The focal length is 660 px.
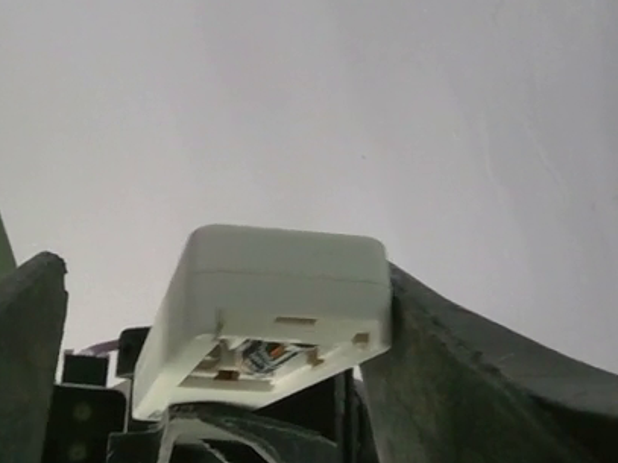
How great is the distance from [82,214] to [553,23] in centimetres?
57.0

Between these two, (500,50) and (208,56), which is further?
(208,56)

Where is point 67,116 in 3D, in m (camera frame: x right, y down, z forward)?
(-0.304, -0.145, 0.780)

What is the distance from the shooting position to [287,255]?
0.354 ft

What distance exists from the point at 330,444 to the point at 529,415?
0.168 m

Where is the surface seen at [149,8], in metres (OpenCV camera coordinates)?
(-0.188, -0.262, 0.734)

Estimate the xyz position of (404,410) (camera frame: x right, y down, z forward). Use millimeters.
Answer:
(15, 29, 113)

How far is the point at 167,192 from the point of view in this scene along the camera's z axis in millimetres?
771

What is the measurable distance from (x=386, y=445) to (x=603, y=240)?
62.3cm

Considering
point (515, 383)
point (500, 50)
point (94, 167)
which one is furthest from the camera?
point (94, 167)

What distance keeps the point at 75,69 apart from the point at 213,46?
0.185 m

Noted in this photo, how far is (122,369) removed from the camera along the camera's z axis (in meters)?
0.282

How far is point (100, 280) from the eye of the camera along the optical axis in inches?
31.95

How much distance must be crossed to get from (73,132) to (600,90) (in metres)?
0.584

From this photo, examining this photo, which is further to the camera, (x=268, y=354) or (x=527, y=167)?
(x=527, y=167)

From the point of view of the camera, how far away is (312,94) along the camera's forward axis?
0.715 metres

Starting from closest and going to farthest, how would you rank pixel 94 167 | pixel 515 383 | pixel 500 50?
pixel 515 383 → pixel 500 50 → pixel 94 167

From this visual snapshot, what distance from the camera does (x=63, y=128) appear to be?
0.785m

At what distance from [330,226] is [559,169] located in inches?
9.28

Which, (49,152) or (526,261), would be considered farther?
(49,152)

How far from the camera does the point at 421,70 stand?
688 mm

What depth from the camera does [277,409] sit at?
0.245m

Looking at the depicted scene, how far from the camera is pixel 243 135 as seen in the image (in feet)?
2.422
